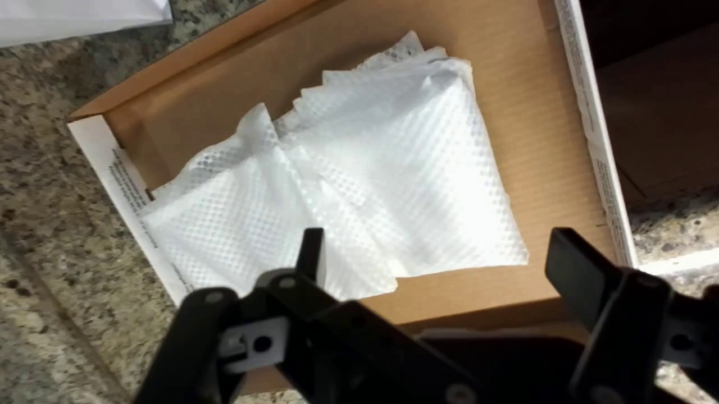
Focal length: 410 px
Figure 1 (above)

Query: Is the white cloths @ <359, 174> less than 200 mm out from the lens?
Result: No.
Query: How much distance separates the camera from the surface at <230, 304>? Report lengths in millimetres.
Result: 104 mm.
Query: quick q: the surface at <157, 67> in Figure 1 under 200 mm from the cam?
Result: No.
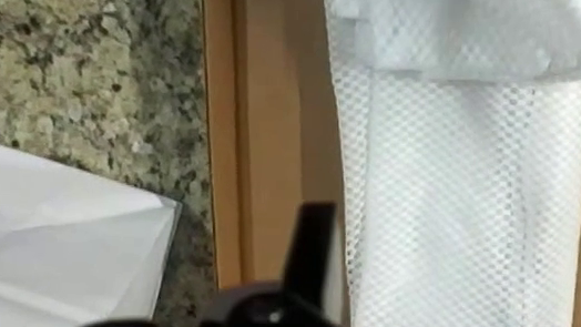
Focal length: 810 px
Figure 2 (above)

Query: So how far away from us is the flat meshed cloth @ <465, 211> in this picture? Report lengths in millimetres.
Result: 472 mm.
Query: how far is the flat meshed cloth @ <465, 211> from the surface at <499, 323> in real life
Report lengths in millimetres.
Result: 77 mm.
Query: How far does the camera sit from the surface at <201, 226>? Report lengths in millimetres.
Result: 535 mm.
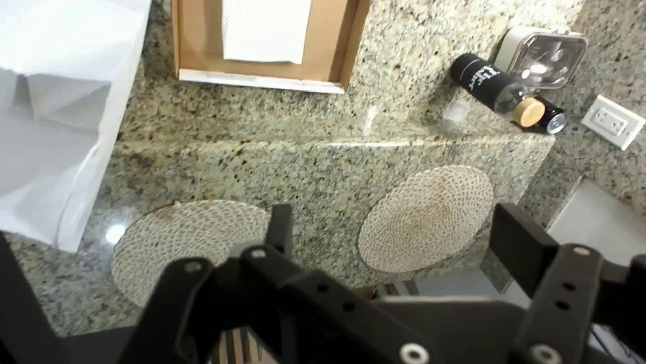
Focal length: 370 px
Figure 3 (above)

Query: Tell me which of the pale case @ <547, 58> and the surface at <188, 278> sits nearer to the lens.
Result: The surface at <188, 278>.
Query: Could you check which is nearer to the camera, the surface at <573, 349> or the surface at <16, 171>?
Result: The surface at <573, 349>.
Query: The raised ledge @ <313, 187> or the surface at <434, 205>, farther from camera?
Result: The surface at <434, 205>.
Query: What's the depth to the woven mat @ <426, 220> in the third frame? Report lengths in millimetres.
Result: 944 mm.
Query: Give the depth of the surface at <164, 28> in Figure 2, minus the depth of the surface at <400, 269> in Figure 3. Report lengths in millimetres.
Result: -553 mm.
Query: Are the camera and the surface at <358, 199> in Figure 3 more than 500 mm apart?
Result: Yes.
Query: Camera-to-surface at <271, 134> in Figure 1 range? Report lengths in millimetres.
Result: 315 mm.
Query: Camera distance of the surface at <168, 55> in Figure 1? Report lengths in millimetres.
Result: 309 mm.
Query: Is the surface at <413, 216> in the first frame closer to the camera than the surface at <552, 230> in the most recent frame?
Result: Yes.
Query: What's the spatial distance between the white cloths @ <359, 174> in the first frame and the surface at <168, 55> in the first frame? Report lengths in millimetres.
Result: 171 mm.
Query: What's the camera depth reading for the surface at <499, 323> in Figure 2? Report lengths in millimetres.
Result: 489 mm.
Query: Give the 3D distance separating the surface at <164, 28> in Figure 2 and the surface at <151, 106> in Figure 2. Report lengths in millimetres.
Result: 50 mm.
